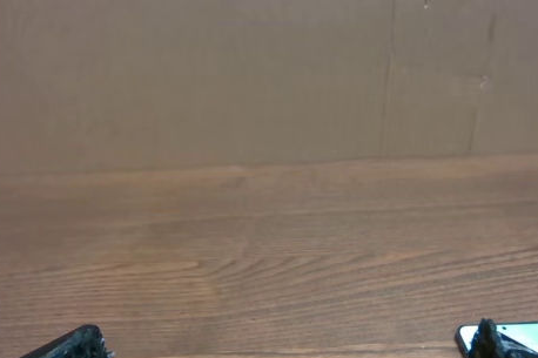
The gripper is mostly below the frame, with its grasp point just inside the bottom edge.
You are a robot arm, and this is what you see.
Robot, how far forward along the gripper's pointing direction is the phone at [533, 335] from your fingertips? 150mm
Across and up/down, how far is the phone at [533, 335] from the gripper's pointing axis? 186mm to the right / 140mm down
